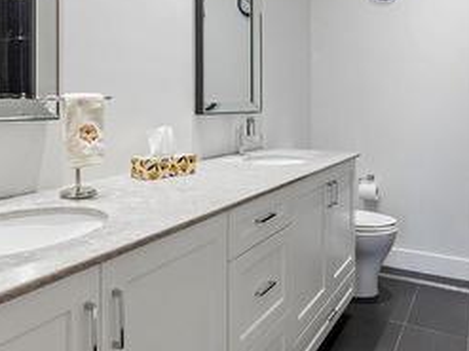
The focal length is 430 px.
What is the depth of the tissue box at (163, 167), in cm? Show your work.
Opposite edges: (130, 169), (197, 165)
Physical size ≈ 24.5 cm
Size in the image = √((197 - 130)² + (169 - 165)²) = 67 px
Distance = focal length × physical size / size in the image = 430 × 24.5 / 67 = 157.2 cm
